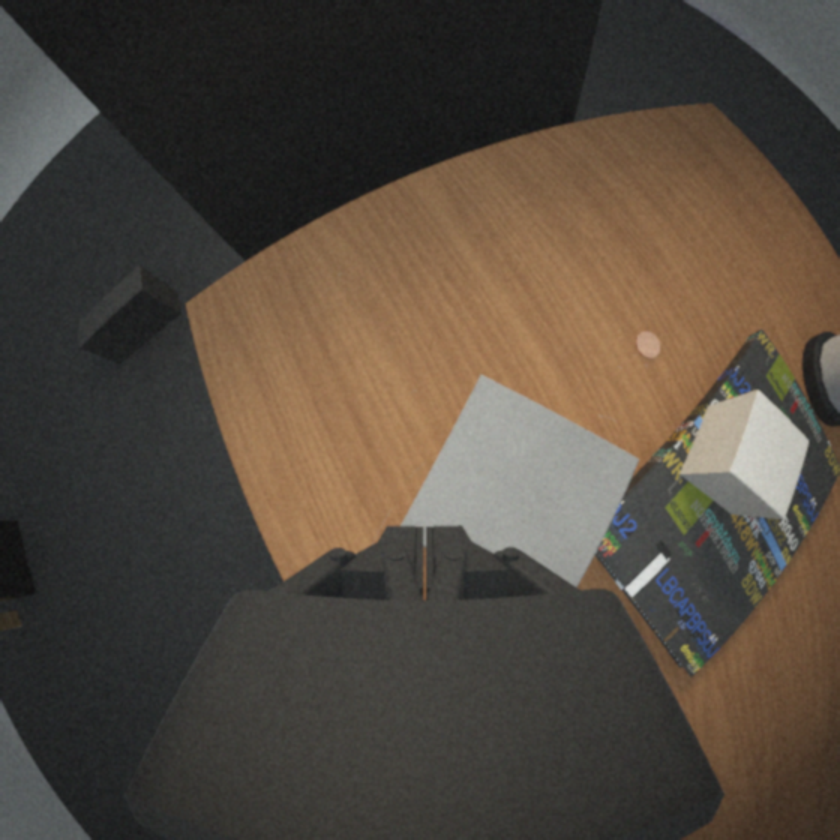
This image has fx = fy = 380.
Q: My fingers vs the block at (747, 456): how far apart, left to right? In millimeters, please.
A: Around 177 millimeters right.
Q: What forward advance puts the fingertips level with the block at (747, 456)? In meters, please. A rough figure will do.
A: That'd be 0.05 meters.
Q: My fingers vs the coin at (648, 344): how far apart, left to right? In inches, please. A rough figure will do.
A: It's 6 inches right.
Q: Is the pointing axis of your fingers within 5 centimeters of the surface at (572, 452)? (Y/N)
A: N.
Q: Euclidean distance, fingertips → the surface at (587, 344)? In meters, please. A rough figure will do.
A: The gap is 0.20 meters.
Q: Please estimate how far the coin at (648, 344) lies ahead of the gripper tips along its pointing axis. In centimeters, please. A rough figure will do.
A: Roughly 15 centimeters ahead of the tips.
